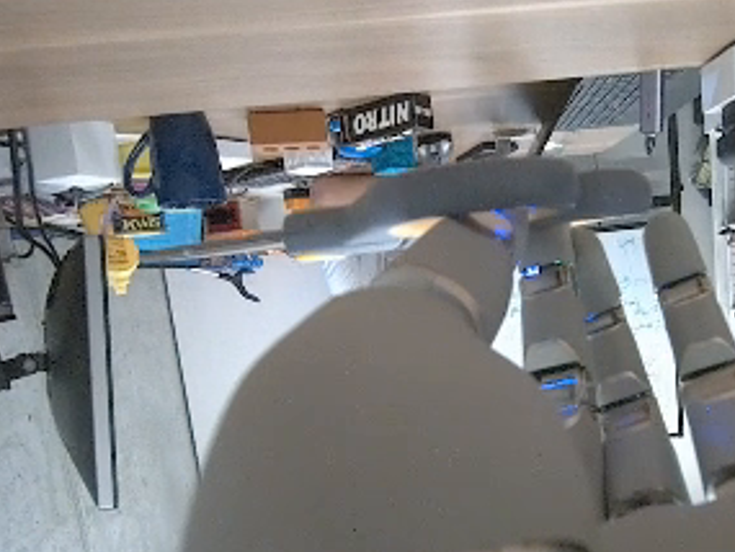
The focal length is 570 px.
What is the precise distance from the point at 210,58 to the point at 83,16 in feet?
0.309

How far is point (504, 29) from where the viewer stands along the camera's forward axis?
471 millimetres

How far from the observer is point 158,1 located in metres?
0.411

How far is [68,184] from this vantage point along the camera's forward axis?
87.5 cm

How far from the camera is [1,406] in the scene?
1.515m

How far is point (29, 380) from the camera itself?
1625 mm

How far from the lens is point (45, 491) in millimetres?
1590

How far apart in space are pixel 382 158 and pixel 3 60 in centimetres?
57.1

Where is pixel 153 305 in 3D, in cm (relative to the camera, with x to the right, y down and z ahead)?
(-76.4, 12.1, 236.9)

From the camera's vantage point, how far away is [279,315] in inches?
97.92

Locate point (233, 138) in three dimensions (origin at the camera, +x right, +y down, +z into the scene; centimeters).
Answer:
(-18.9, -18.6, 97.2)

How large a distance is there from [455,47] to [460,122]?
1.486 feet

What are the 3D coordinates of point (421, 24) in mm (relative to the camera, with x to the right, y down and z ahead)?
(46, -170, 456)

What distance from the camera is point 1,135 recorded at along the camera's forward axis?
0.765 metres

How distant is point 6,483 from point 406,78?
1.392 meters

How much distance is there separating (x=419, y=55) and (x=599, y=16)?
0.152m

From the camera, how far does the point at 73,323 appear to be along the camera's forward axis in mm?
1000
